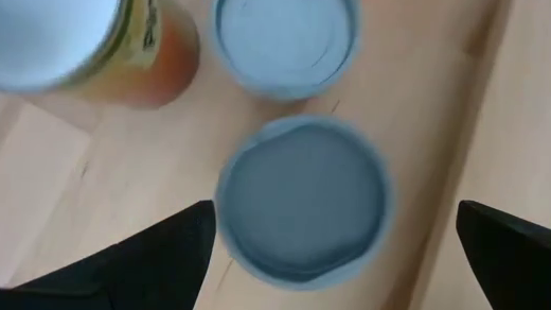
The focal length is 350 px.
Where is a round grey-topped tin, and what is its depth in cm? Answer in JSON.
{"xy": [286, 15], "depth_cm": 15.1}
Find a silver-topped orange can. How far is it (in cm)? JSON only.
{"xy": [89, 35], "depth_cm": 10.2}
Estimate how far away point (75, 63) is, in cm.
10.3
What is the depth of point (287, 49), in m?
0.15
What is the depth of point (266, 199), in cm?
13.0
